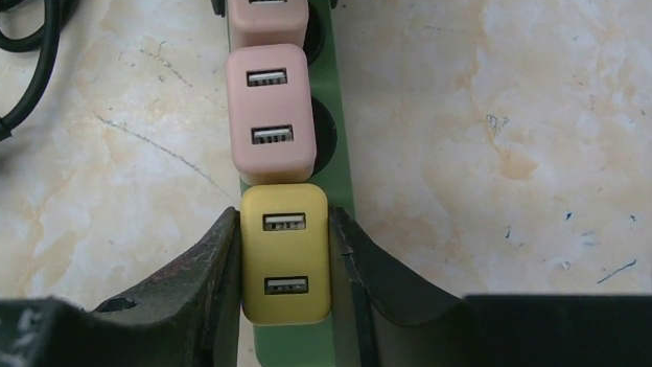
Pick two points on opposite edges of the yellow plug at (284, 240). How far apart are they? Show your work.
Real size ≈ 4.0 cm
Edge pixels: (282, 184), (288, 325)
Apparent size = √((288 − 282)² + (325 − 184)²) = 141 px
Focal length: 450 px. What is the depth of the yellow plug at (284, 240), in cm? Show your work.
Depth = focal length × real size ÷ apparent size = 450 × 4.0 ÷ 141 = 12.8 cm
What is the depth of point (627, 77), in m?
0.240
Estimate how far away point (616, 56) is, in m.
0.240
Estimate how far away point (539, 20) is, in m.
0.239
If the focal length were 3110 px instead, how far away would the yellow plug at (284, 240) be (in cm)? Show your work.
Depth = focal length × real size ÷ apparent size = 3110 × 4.0 ÷ 141 = 88.2 cm
